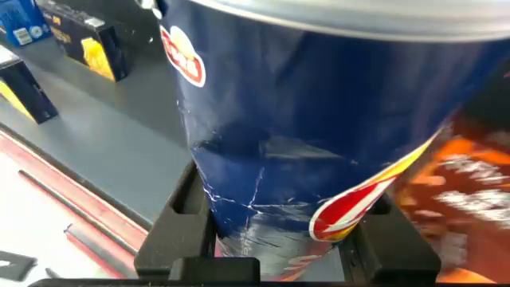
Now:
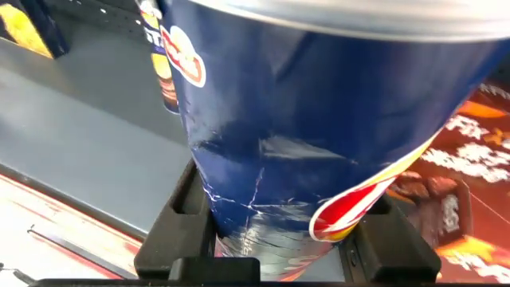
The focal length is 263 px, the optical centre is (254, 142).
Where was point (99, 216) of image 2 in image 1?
[137, 220]
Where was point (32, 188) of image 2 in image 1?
[88, 189]
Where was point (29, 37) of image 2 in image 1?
[100, 63]
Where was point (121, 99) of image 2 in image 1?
[166, 119]
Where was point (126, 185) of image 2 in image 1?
[163, 195]
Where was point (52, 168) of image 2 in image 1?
[104, 174]
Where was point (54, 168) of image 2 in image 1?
[106, 174]
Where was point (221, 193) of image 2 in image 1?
on the gripper
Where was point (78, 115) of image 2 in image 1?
[129, 130]
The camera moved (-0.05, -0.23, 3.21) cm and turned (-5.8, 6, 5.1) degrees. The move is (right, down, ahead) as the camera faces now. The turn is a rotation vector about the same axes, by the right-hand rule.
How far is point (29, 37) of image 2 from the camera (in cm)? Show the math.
In image 1: (100, 63)
Lens distortion: small
With the camera's turn undone = (100, 63) rotated by (5.8, -6, -5.1) degrees = (45, 43)
Parallax in x = 45 − 29 = 16 px
Pixels from centre = 45 − 254 = -209 px
Depth = (focal length × move right − pixels from centre × move ahead) ÷ parallax = (263 × (-0.05) − (-209) × 3.21) ÷ 16 = (-13.15 − (-670.89)) ÷ 16 = 657.74 ÷ 16 = 41.1 cm
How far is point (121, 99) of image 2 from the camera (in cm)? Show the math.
In image 1: (166, 119)
Lens distortion: small
With the camera's turn undone = (166, 119) rotated by (5.8, -6, -5.1) degrees = (130, 100)
Parallax in x = 130 − 121 = 9 px, too small to triangulate
Depth ≈ 40.1 cm
